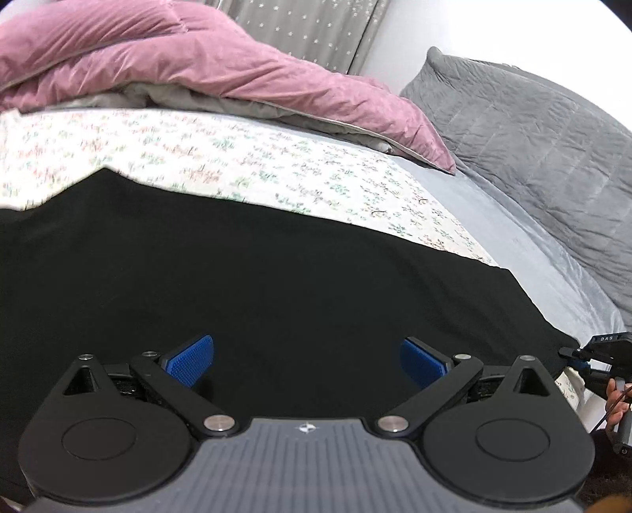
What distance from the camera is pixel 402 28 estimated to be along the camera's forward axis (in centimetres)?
160.2

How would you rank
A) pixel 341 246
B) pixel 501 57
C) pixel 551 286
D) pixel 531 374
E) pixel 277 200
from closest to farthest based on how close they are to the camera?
pixel 531 374 → pixel 341 246 → pixel 277 200 → pixel 551 286 → pixel 501 57

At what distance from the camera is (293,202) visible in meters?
0.354

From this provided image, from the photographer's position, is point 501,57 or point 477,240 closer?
point 477,240

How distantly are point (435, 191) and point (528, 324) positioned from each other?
0.452m

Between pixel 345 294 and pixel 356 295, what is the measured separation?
0.010m

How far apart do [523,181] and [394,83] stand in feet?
4.560

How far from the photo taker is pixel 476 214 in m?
0.675

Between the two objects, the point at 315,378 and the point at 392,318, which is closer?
the point at 315,378

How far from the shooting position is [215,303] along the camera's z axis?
19.1 centimetres

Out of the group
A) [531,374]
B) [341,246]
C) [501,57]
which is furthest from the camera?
[501,57]

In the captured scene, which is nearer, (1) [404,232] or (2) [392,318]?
(2) [392,318]

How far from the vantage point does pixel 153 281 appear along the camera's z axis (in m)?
0.176

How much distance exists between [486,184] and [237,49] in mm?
979

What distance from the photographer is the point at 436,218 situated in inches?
20.60

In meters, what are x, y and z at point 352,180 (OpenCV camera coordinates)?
(0.082, -0.162, 0.512)

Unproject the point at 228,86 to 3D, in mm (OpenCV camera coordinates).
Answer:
(-180, -418, 560)

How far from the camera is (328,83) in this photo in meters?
0.684

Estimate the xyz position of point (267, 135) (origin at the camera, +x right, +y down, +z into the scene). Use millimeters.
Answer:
(-86, -285, 578)

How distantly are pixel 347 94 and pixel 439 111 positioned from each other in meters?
0.835

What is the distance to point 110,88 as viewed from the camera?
1.469 feet

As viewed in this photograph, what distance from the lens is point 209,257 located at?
0.708 feet

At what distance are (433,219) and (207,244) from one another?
17.06 inches
